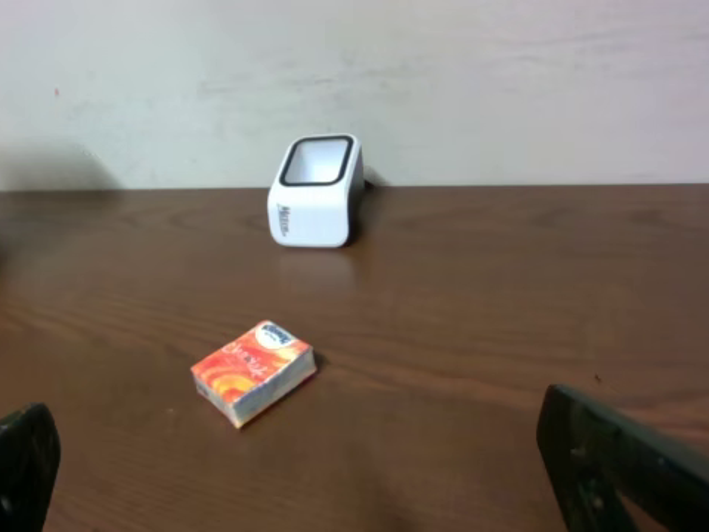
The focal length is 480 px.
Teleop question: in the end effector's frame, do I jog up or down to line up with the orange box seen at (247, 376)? It's down.
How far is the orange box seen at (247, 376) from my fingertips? The orange box is 233 millimetres away.
